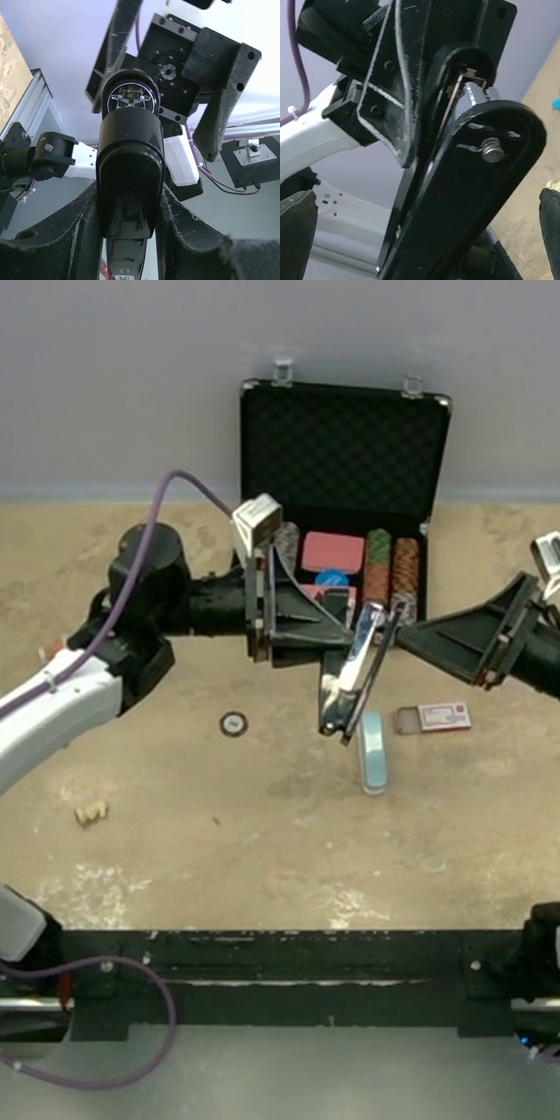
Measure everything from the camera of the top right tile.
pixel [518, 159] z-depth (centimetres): 15
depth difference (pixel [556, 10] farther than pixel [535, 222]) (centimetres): 20
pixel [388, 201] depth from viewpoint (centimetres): 93
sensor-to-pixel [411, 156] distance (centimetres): 20
